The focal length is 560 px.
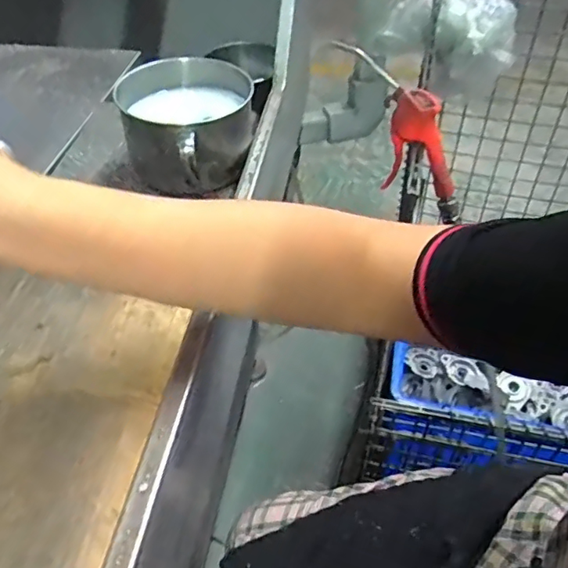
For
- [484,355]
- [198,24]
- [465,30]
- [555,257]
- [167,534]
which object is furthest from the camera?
[198,24]

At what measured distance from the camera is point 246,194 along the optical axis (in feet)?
1.759

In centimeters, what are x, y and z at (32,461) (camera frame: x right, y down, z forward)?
(-15.7, 11.1, 35.0)

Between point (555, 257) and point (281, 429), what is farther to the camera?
point (281, 429)

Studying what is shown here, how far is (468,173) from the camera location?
1583 millimetres

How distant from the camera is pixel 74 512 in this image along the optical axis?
332 mm

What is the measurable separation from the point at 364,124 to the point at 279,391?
1.970 ft

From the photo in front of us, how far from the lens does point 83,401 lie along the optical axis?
1.243ft

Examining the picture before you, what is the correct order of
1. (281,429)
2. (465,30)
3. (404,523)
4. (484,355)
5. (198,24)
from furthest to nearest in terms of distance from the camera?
(281,429) → (198,24) → (465,30) → (404,523) → (484,355)

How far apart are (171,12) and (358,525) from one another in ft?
3.415

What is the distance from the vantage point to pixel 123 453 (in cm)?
35.8

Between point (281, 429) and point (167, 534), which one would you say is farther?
point (281, 429)

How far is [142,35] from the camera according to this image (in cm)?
96.2

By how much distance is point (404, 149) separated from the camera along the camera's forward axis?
0.664 m

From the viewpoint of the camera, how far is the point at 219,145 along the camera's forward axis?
56.3 cm

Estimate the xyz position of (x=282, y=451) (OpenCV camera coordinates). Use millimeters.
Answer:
(-4, 377, 1268)

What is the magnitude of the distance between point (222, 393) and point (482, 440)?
520 millimetres

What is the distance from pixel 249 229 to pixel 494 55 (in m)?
0.857

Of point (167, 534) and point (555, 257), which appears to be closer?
point (555, 257)

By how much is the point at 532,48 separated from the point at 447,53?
0.509 meters

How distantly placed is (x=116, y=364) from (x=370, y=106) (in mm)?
842

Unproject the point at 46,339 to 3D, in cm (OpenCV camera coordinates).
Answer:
(-17.4, 4.0, 41.2)

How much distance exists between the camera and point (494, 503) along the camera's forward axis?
52.9 centimetres
